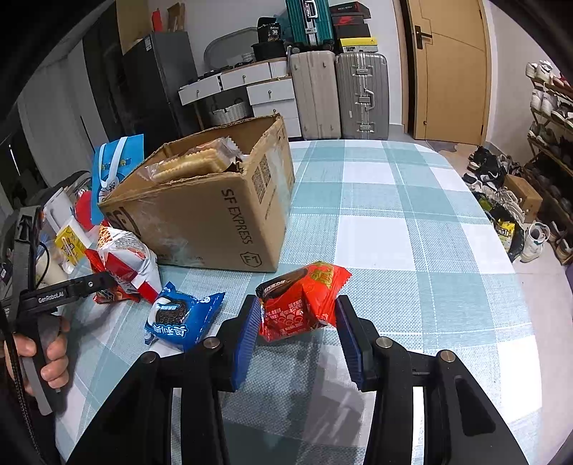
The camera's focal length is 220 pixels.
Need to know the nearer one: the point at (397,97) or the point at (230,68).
the point at (230,68)

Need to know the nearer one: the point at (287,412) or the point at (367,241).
the point at (287,412)

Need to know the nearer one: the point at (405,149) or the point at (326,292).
the point at (326,292)

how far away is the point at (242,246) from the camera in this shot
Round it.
18 cm

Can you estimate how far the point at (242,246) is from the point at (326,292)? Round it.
9 cm

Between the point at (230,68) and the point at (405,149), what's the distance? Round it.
170 cm

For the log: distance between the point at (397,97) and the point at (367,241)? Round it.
213 cm

